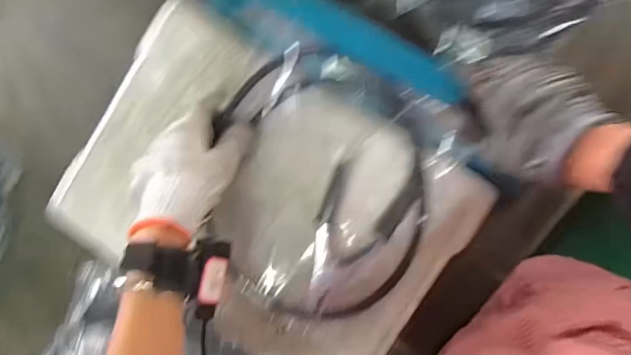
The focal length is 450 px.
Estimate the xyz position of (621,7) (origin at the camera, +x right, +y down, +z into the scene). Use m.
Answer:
(0.317, -0.176, 0.468)

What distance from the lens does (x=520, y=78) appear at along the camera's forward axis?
357 millimetres

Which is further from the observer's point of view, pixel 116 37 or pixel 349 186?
pixel 116 37

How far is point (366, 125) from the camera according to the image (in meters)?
0.45

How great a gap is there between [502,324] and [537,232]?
0.12m

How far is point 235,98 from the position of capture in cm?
45.5

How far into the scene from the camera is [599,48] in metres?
0.48

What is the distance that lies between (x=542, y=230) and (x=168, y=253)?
1.263 ft

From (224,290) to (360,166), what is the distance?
18.7 centimetres

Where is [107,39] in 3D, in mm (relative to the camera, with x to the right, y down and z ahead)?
(-293, -194, 635)

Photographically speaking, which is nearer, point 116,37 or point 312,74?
point 312,74

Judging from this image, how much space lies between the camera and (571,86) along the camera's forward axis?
1.121 feet

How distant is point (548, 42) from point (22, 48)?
0.64 metres

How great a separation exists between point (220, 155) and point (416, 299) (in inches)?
9.38

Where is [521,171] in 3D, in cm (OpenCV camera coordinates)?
(16.0, -0.5, 35.1)

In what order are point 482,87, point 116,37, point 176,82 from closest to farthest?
1. point 482,87
2. point 176,82
3. point 116,37

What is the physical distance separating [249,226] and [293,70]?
164mm

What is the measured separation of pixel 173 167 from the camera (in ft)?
1.23

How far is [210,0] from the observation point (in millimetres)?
465

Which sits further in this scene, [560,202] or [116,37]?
[116,37]

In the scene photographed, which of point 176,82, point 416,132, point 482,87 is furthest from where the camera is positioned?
point 176,82

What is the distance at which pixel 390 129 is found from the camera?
44.3cm

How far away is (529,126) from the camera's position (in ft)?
1.13
